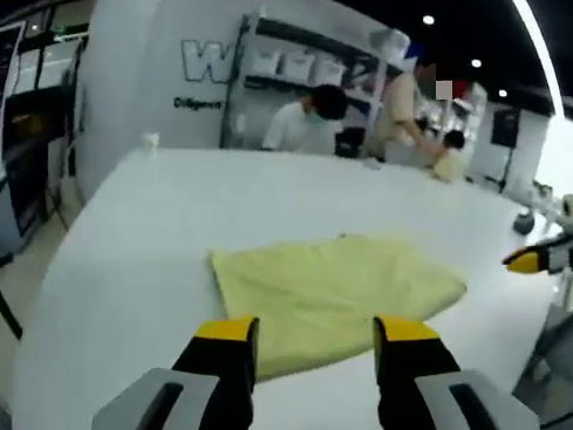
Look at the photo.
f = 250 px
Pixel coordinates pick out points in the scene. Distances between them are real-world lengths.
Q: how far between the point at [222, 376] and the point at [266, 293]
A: 24.3 centimetres
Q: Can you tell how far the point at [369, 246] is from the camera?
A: 45.4 centimetres
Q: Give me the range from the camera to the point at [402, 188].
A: 96.2 centimetres
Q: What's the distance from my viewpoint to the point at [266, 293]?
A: 30.3 centimetres
